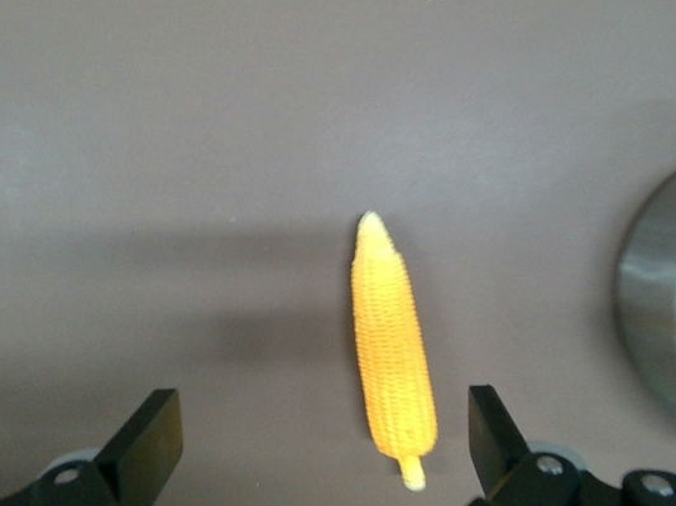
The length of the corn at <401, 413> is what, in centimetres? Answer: 20.5 centimetres.
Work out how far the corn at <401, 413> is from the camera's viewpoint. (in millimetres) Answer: 340 millimetres.
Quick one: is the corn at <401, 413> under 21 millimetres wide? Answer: Nope.
